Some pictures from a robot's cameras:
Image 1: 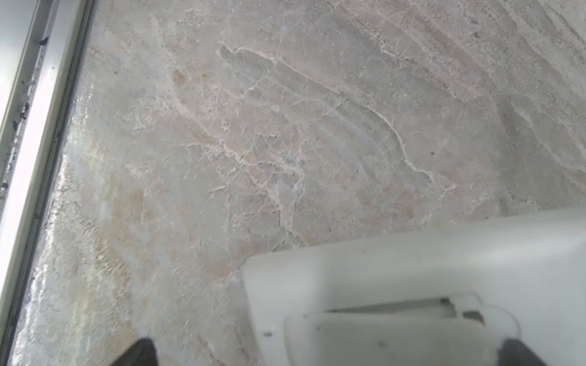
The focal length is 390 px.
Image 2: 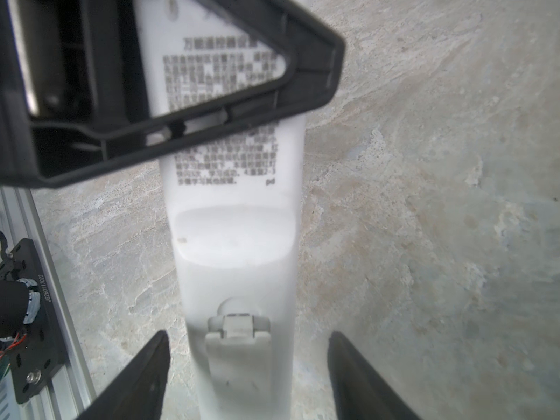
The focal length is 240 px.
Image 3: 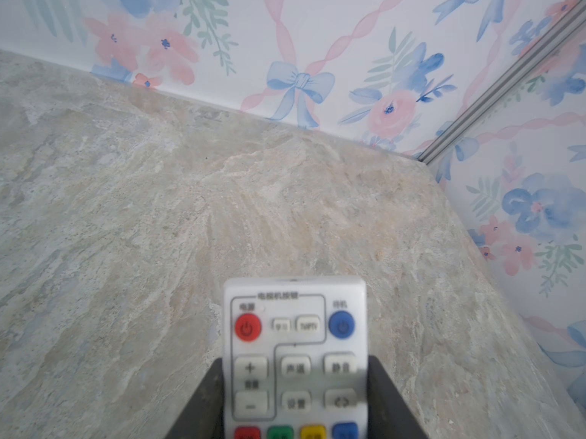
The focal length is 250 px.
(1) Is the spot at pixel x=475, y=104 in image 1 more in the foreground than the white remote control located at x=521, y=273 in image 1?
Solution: Nope
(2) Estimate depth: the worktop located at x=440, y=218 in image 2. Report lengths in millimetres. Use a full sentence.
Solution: The camera depth at the worktop located at x=440, y=218 in image 2 is 202 mm.
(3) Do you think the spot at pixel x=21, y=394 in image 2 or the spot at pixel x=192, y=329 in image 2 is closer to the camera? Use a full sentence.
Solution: Between the spot at pixel x=21, y=394 in image 2 and the spot at pixel x=192, y=329 in image 2, the one more in the foreground is the spot at pixel x=192, y=329 in image 2.
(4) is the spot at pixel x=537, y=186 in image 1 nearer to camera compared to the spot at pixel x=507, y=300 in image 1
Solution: Nope
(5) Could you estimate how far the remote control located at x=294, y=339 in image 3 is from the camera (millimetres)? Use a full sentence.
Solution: Looking through the camera, the remote control located at x=294, y=339 in image 3 is about 83 mm away.
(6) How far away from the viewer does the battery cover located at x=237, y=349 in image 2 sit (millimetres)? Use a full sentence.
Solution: The depth of the battery cover located at x=237, y=349 in image 2 is 90 mm.
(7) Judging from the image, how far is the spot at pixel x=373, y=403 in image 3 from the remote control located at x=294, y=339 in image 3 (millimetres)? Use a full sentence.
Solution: As the crow flies, the spot at pixel x=373, y=403 in image 3 to the remote control located at x=294, y=339 in image 3 is 30 mm.
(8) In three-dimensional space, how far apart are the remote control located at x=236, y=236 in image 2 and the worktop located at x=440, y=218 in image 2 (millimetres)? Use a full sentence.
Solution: The distance separating the remote control located at x=236, y=236 in image 2 and the worktop located at x=440, y=218 in image 2 is roughly 184 mm.
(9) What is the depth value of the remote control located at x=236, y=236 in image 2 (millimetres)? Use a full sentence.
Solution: The remote control located at x=236, y=236 in image 2 appears at a camera distance of 81 mm.
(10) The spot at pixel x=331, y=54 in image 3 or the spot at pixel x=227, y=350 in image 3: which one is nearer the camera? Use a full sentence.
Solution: Between the spot at pixel x=331, y=54 in image 3 and the spot at pixel x=227, y=350 in image 3, the one closer to the camera is the spot at pixel x=227, y=350 in image 3.
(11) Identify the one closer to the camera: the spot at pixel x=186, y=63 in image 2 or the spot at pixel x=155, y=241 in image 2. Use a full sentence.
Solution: Of the spot at pixel x=186, y=63 in image 2 and the spot at pixel x=155, y=241 in image 2, the shallower in depth is the spot at pixel x=186, y=63 in image 2.
